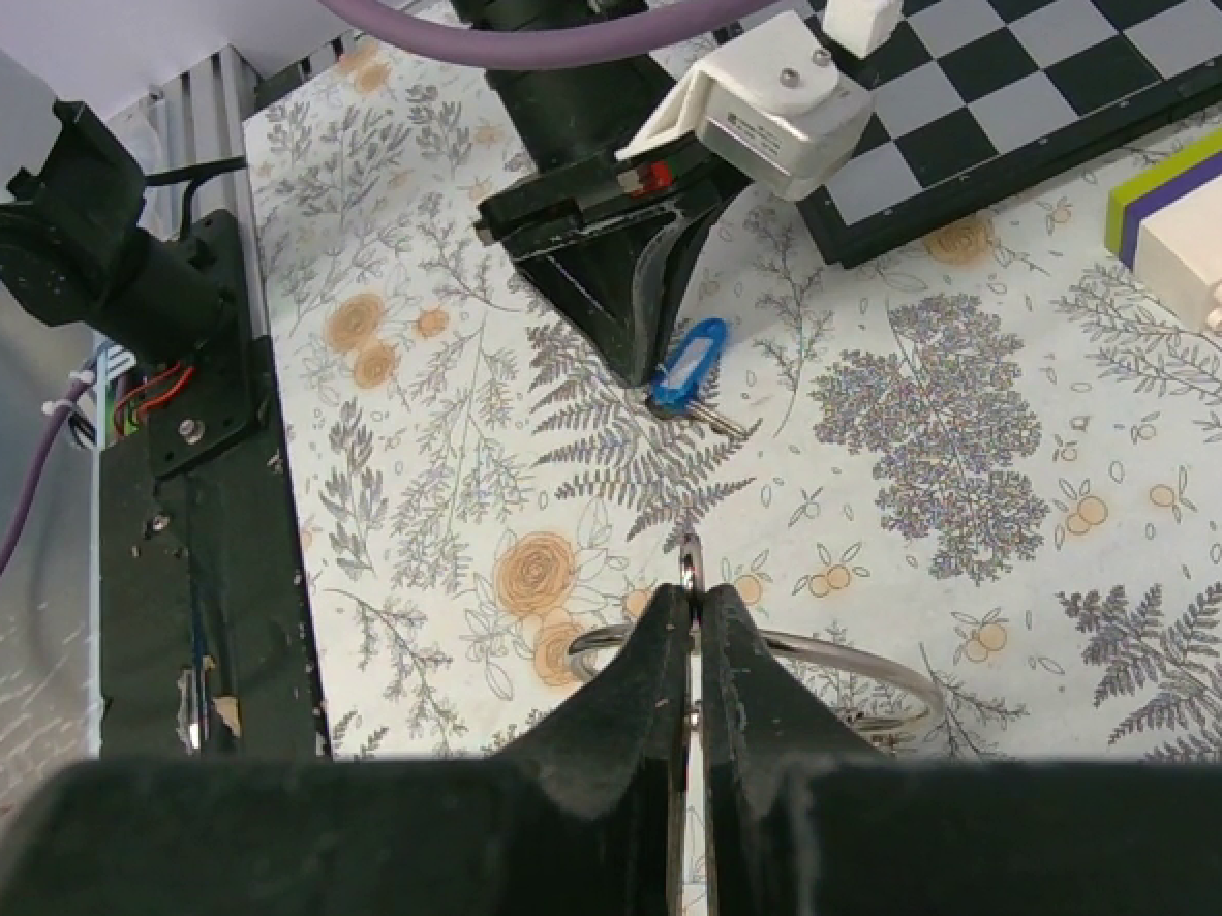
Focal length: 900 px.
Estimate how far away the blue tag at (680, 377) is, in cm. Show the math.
Physical size ≈ 5.3 cm
Opposite edges: (661, 415), (713, 318)
Size in the image = √((713 - 661)² + (415 - 318)²) = 110 px
Depth = focal length · physical size / size in the image = 900 · 5.3 / 110 = 43.4 cm
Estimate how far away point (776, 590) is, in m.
0.353
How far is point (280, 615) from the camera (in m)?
0.431
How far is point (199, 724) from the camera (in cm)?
41.4
